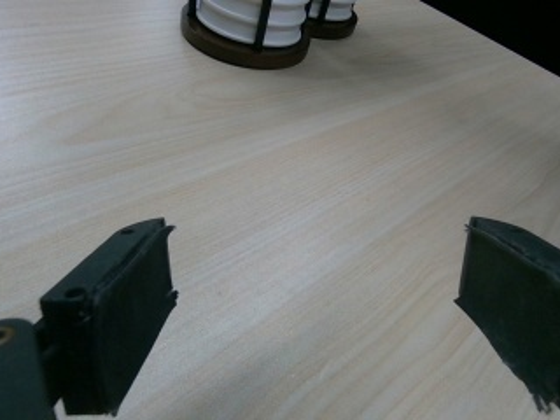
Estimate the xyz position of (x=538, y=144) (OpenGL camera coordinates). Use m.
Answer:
(0.219, 0.056, -0.316)

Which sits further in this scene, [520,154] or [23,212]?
[520,154]

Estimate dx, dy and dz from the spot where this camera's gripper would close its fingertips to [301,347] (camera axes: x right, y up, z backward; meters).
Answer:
(-0.003, -0.046, -0.034)

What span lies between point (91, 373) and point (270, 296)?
100 millimetres

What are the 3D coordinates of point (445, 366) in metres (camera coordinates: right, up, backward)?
(0.069, -0.065, -0.155)

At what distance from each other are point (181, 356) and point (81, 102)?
0.160 metres

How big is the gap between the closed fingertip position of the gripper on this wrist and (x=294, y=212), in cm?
8.3

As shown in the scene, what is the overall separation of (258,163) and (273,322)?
0.096 meters

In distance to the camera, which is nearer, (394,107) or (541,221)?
(541,221)

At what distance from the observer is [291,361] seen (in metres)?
0.142

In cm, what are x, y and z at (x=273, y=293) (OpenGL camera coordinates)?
(-0.2, -3.5, -16.1)

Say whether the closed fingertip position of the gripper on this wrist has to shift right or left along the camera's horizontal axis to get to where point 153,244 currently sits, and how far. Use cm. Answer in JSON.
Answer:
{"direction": "left", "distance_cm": 3.9}

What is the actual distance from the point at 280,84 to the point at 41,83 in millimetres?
153

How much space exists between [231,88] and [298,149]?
0.071 meters

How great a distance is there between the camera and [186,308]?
147 mm

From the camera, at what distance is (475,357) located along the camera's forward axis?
16.1cm

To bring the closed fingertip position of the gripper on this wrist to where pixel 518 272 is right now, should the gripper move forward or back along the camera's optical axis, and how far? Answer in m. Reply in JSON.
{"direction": "back", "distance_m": 0.039}

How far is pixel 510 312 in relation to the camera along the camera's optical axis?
3.05 inches

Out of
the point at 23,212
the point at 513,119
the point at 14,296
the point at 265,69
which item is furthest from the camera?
the point at 513,119

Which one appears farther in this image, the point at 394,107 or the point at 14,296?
the point at 394,107

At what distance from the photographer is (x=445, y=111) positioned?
1.039ft

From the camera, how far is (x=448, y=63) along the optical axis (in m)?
0.392

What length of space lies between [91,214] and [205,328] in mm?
73

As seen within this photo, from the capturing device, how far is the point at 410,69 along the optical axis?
14.14 inches

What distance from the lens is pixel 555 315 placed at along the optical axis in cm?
6.5

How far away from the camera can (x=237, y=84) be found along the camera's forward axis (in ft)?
0.878

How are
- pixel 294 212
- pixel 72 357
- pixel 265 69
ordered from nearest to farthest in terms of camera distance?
1. pixel 72 357
2. pixel 294 212
3. pixel 265 69
